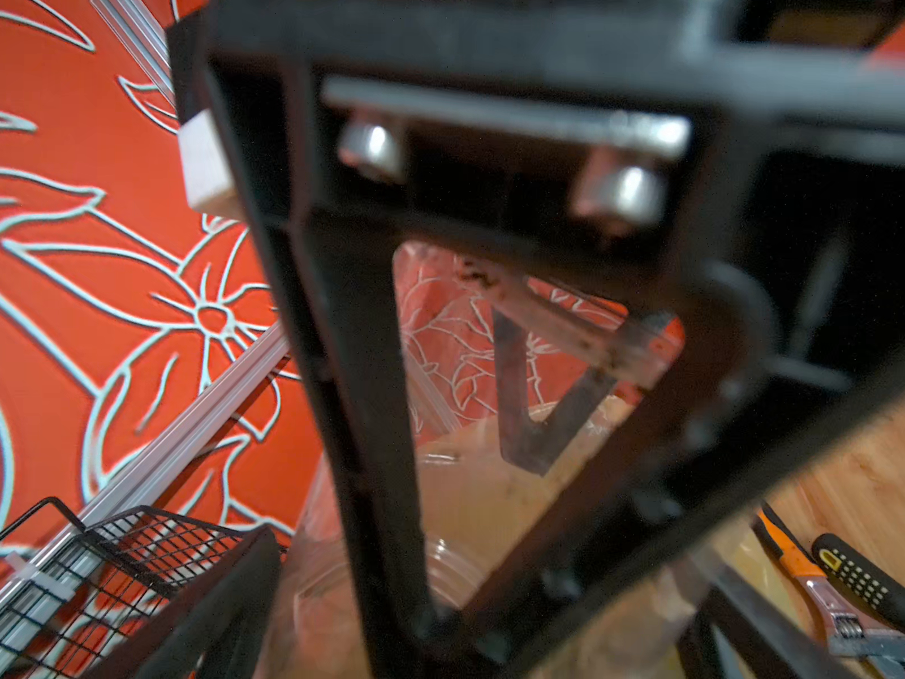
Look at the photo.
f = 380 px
TCP lateral offset to the orange handle (cm; count right as positive) = +30.2
the orange handle offset from the gripper tips along pointing direction (cm) = 18.9
